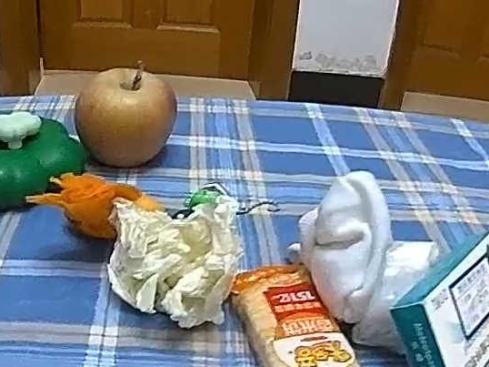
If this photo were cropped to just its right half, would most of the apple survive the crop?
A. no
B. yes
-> A
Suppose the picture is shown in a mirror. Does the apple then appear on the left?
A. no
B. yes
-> A
